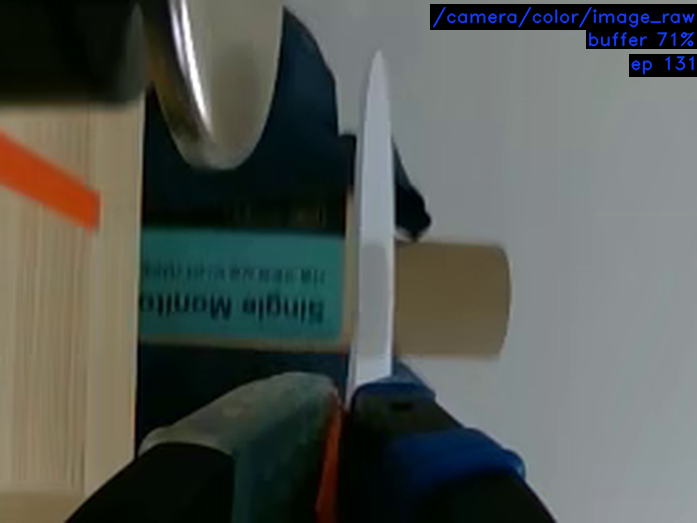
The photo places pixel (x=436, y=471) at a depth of 10 cm.
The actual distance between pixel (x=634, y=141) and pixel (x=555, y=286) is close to 21 cm.
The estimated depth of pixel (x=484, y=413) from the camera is 138 cm.
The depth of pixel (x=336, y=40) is 109 cm.
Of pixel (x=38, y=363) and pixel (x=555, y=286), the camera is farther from pixel (x=555, y=286).
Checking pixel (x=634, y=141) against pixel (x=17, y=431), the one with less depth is pixel (x=17, y=431).
